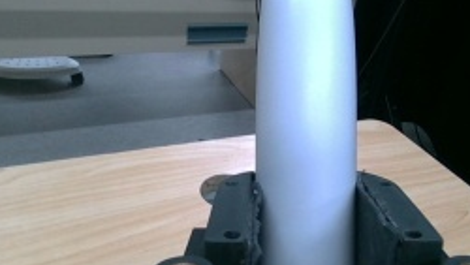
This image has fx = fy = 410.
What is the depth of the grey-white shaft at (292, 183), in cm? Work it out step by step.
Physical size ~ 2.2 cm
Endpoints: (259, 183), (353, 184)
Size in the image = sqrt((353 - 259)**2 + (184 - 183)**2) = 94 px
Depth = focal length * physical size / size in the image = 410 * 2.2 / 94 = 9.6 cm
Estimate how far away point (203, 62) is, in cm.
215.8
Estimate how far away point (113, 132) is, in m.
1.52
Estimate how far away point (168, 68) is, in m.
2.04
